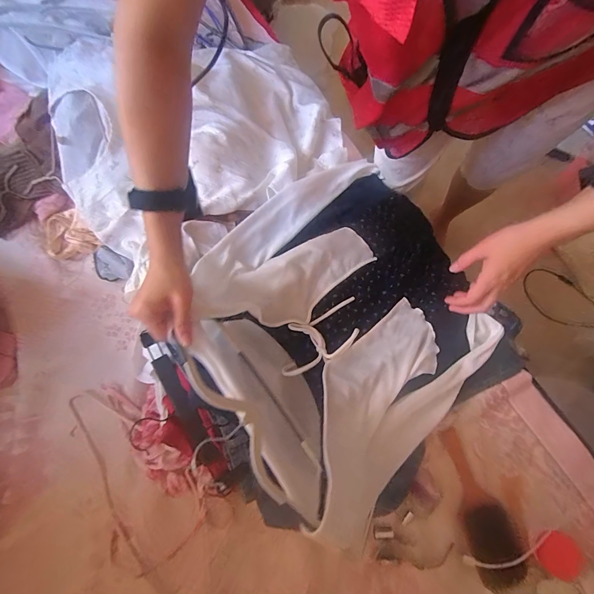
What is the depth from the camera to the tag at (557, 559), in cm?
51.4
